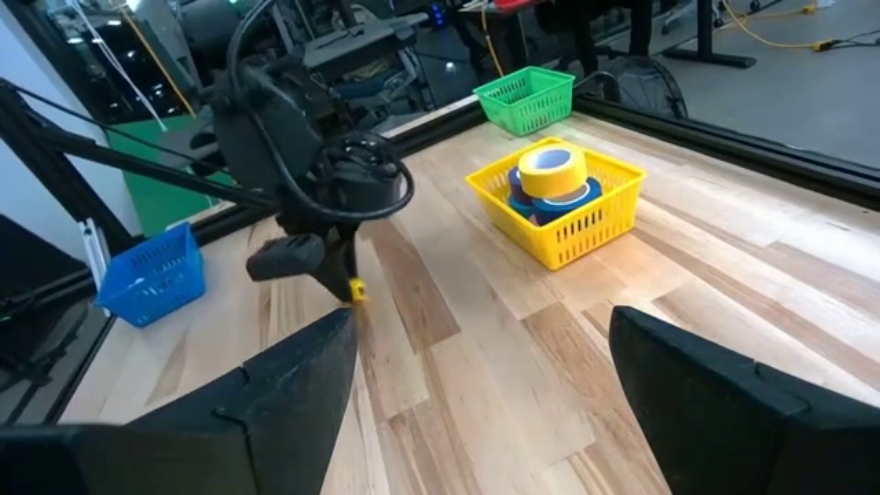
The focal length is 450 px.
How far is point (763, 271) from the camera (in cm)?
32.2
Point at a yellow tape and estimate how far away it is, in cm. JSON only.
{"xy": [552, 164], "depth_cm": 41.7}
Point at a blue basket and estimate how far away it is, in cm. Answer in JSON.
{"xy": [154, 279], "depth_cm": 54.6}
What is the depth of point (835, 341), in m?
0.263
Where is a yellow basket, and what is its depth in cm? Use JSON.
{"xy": [557, 241], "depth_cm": 37.3}
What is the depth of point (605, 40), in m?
3.317
